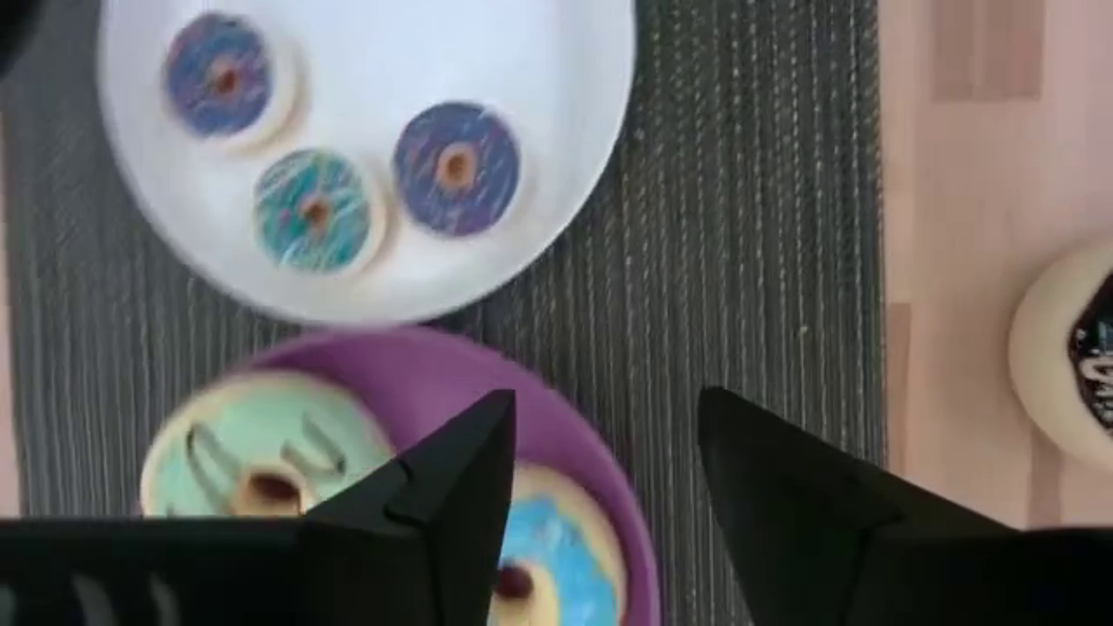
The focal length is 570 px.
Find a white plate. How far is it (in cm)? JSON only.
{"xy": [531, 58], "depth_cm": 21.3}
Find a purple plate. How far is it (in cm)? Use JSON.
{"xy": [419, 372], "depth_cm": 21.0}
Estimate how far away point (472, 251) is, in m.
0.207
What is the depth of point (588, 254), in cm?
21.7
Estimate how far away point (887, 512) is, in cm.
6.0
